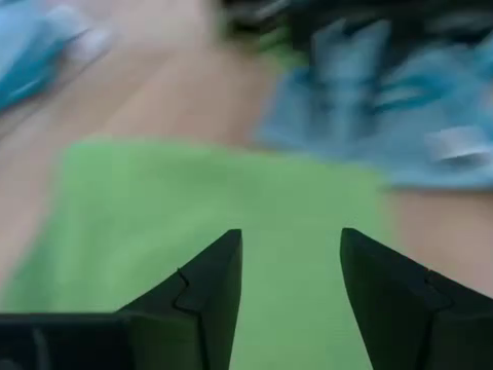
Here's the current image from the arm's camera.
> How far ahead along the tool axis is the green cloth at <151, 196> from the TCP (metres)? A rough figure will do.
0.11 m ahead.
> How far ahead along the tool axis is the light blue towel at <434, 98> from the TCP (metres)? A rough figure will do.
0.18 m ahead.
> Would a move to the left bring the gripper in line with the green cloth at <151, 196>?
yes
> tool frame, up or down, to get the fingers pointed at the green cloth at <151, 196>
It's down.
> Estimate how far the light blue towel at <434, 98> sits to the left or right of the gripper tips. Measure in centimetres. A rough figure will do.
Just about 13 cm right.
